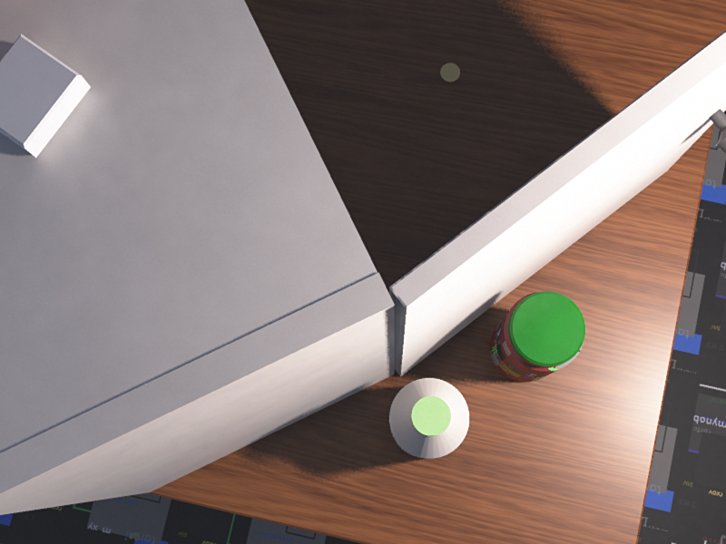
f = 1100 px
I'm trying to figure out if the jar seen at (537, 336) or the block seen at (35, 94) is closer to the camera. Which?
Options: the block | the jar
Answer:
the block
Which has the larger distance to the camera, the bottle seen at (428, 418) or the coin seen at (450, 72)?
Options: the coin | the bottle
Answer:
the coin
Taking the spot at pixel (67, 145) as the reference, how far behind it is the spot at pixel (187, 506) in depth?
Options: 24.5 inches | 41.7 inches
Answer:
41.7 inches
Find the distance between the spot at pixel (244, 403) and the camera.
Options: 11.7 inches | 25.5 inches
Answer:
25.5 inches
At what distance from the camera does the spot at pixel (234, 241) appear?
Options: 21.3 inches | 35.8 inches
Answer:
21.3 inches
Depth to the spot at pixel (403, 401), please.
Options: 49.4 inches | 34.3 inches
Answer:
34.3 inches
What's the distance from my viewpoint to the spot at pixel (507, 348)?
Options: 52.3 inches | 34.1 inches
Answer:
34.1 inches
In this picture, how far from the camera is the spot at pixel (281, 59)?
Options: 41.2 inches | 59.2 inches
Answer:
41.2 inches
